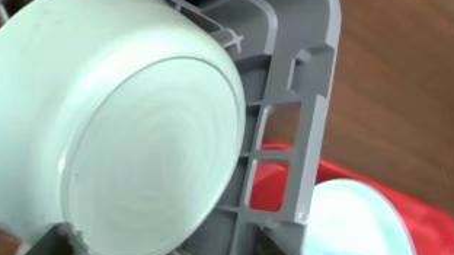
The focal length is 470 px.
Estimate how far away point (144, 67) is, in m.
0.159
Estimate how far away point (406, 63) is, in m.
0.452
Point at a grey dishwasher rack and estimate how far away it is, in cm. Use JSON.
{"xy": [306, 6], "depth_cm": 27.0}
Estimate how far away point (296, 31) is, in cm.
27.5
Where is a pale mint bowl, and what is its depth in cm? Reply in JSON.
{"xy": [102, 114], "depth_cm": 15.2}
